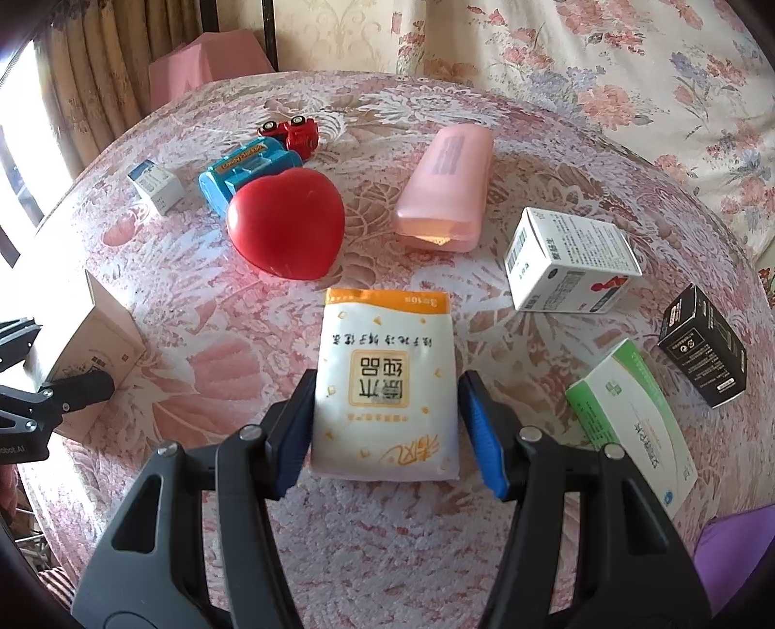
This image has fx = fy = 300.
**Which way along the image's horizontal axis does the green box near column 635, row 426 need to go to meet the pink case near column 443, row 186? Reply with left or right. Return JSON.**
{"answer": "left"}

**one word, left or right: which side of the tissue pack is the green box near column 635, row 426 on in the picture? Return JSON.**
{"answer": "right"}

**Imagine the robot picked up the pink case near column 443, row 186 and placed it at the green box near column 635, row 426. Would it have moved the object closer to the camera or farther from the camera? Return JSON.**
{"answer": "closer"}

